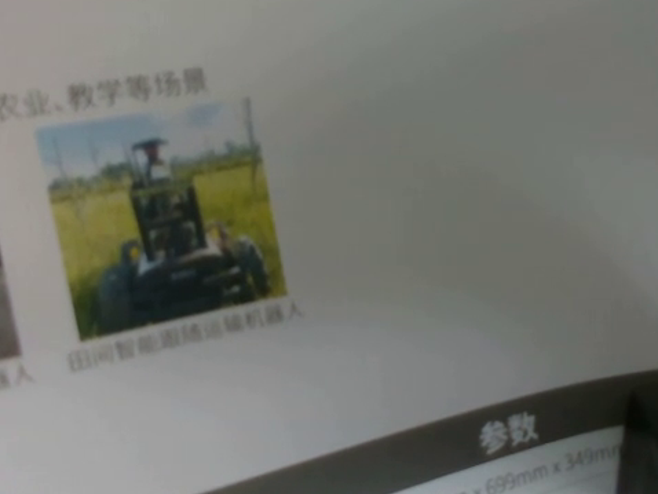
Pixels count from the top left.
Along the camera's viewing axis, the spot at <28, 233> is 4.4 inches out.
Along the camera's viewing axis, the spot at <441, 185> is 4.8 inches out.
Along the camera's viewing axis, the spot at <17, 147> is 4.4 inches out.
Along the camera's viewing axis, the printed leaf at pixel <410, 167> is 4.8 inches out.
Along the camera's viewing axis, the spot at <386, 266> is 4.8 inches out.
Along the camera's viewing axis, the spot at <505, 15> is 4.9 inches out.
